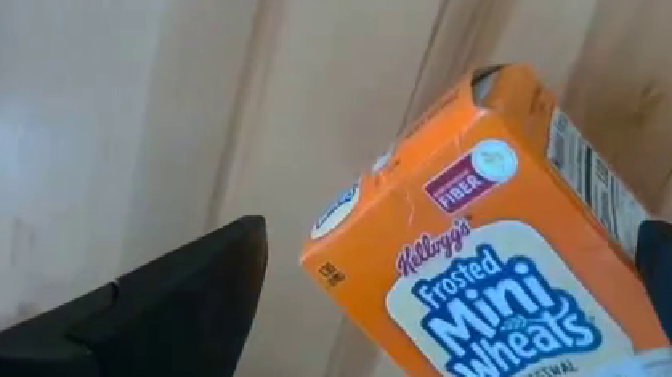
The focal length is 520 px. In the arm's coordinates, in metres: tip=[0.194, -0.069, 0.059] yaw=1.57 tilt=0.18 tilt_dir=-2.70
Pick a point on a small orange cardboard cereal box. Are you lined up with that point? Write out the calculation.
Small orange cardboard cereal box: at (506, 275)
Going straight down, the gripper lands at: (455, 239)
Gap right in the image ~ 0.011 m
Gap up in the image ~ -0.007 m
Image right, in the arm's axes = (cos(yaw), sin(yaw)) = (cos(1.57), sin(1.57)) = (0.001, 1.000)
Image up, in the arm's axes = (-sin(yaw), cos(yaw)) = (-1.000, 0.001)
Move = gap right * image right + gap up * image up = 0.011 * (0.001, 1.000) + (-0.007) * (-1.000, 0.001) = (0.007, 0.011) m
New position = tip + move = (0.194, -0.069) + (0.007, 0.011) = (0.201, -0.058) m
Length of the move = sqrt(0.007**2 + 0.011**2) = 0.013 m
Lined up (within 0.02 m)? 0.013 < 0.02, so yes
